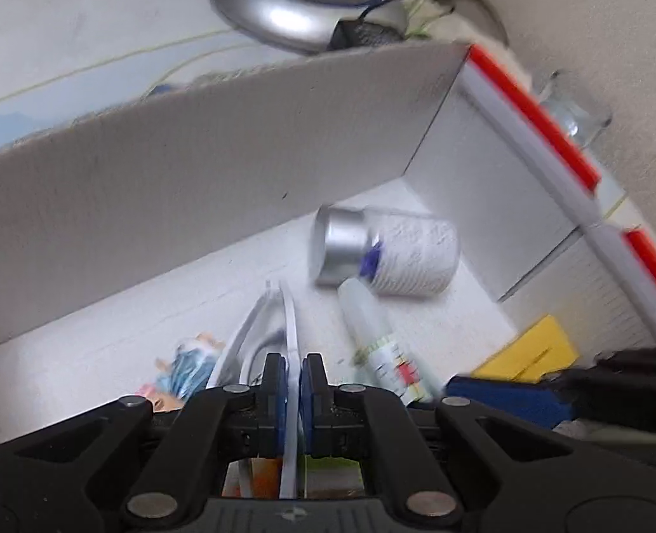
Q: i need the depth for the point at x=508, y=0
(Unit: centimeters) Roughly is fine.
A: Looks like 45 cm.
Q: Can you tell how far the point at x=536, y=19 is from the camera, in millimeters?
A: Around 438 mm.
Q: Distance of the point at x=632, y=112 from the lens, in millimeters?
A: Around 401 mm.
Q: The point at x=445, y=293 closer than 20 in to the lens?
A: Yes
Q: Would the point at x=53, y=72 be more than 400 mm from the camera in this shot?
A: No
